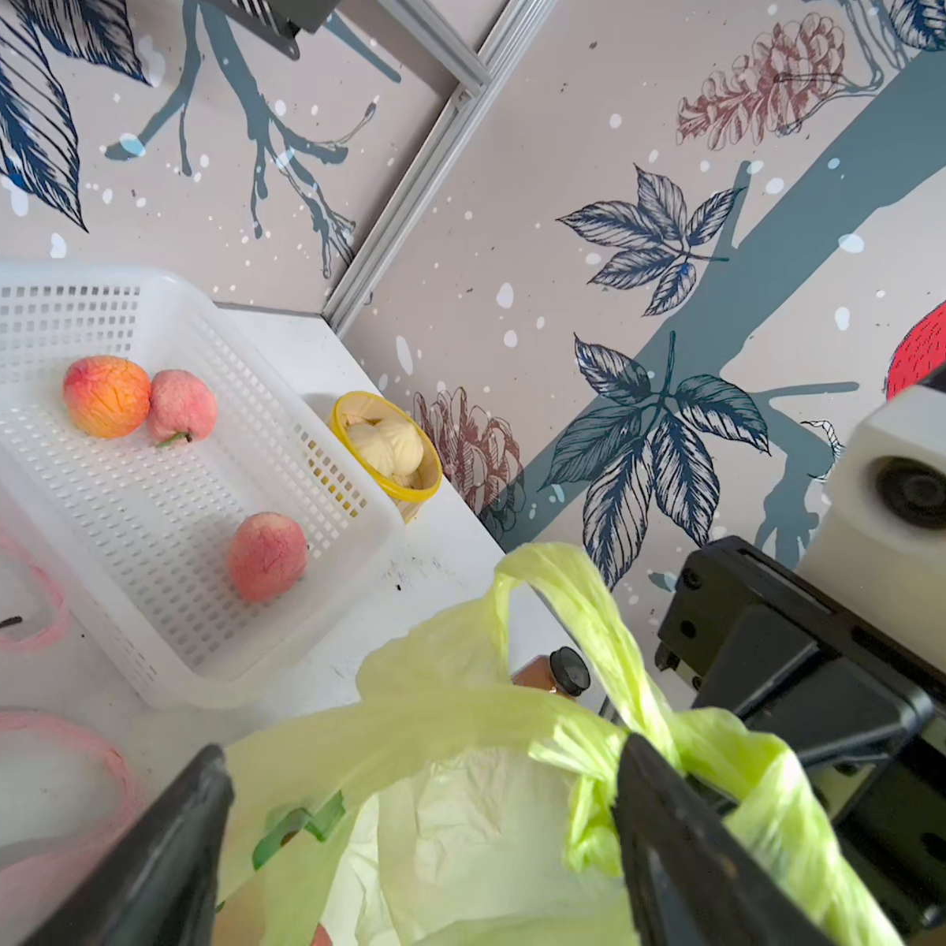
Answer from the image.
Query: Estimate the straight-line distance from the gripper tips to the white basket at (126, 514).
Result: 42.0 cm
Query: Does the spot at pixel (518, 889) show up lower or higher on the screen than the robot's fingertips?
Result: Lower
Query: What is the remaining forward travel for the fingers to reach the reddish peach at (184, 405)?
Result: 38.9 cm
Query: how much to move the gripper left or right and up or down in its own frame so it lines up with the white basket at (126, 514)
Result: 23.8 cm left and 14.7 cm down
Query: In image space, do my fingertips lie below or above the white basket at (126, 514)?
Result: Below
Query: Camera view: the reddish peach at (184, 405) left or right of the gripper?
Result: Left
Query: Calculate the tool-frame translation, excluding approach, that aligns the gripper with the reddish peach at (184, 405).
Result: 20.8 cm left and 8.6 cm down
